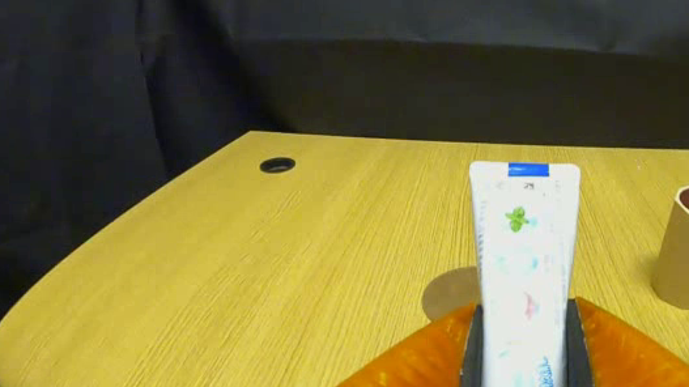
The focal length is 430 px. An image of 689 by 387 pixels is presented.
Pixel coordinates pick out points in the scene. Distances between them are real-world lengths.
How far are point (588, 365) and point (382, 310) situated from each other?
9.09 inches

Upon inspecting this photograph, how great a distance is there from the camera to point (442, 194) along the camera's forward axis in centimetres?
47.2

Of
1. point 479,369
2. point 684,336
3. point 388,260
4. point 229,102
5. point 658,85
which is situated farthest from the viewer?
point 229,102

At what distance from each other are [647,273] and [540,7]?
16.96 inches

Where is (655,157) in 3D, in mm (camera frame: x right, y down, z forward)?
(446, -51, 482)

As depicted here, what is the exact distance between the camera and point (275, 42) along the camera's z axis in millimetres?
623

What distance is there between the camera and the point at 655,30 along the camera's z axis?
1.402 ft

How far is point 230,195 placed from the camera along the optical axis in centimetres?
52.4

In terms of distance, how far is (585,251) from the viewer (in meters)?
0.33

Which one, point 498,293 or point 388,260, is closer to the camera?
point 498,293

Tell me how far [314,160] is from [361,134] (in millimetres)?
103

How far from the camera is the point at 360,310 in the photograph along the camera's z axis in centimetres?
31.9

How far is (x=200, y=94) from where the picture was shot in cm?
71.9

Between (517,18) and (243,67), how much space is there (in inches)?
17.53

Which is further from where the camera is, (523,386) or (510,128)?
(510,128)

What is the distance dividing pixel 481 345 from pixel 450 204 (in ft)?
1.12

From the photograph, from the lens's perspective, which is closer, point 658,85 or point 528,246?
point 528,246

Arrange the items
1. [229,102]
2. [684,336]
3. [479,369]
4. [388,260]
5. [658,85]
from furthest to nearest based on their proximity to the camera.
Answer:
1. [229,102]
2. [658,85]
3. [388,260]
4. [684,336]
5. [479,369]

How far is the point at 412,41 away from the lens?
557 millimetres

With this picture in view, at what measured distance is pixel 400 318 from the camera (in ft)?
1.00

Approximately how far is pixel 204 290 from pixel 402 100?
41.9cm

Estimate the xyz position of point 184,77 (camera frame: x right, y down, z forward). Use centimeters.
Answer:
(-30.9, -21.1, 70.3)

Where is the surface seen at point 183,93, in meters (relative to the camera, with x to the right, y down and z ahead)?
(-0.312, -0.183, 0.717)
